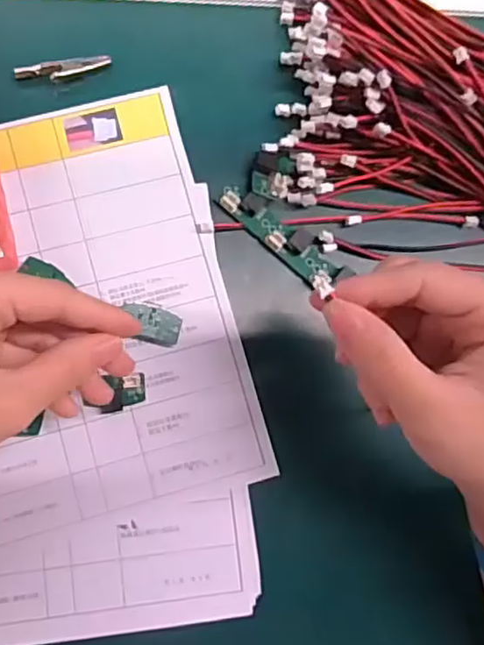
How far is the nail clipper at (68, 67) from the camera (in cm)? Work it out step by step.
Edges: (14, 76), (111, 62)
Actual size ≈ 5.1 cm
Size in pixels = √((111 - 14)² + (76 - 62)²) = 98 px
Focal length ≈ 610 px
Depth = focal length · actual size / size in pixels = 610 · 5.1 / 98 = 31.7 cm
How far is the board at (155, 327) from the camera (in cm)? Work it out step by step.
Edges: (121, 308), (182, 323)
Actual size ≈ 3.1 cm
Size in pixels = √((182 - 121)² + (323 - 308)²) = 63 px
Depth = focal length · actual size / size in pixels = 610 · 3.1 / 63 = 30.0 cm
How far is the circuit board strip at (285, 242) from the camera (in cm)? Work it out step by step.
Edges: (228, 187), (337, 283)
Actual size ≈ 7.6 cm
Size in pixels = √((337 - 228)² + (283 - 187)²) = 145 px
Depth = focal length · actual size / size in pixels = 610 · 7.6 / 145 = 32.0 cm
